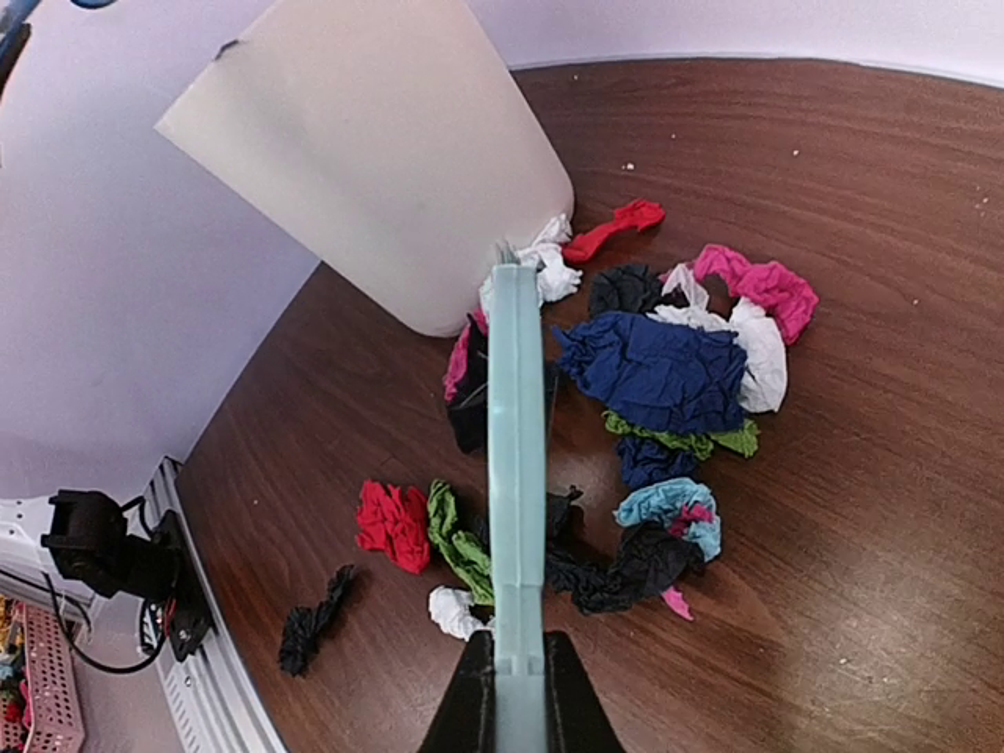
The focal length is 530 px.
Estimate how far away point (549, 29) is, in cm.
56.3
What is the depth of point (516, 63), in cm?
65.2
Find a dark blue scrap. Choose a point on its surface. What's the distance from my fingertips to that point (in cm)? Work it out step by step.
Where the fingertips would meet: at (517, 658), depth ≈ 9.2 cm
Dark blue scrap: at (670, 377), depth ≈ 26.7 cm
Forward = object depth − fingertip depth = 26.7 − 9.2 = 17.5 cm
Right of the fingertips ≈ 8.2 cm
Down from the fingertips ≈ -5.2 cm
Total distance = √(forward² + right² + down²) = √(17.5² + 8.2² + (-5.2)²) = 20.0 cm
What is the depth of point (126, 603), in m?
0.513
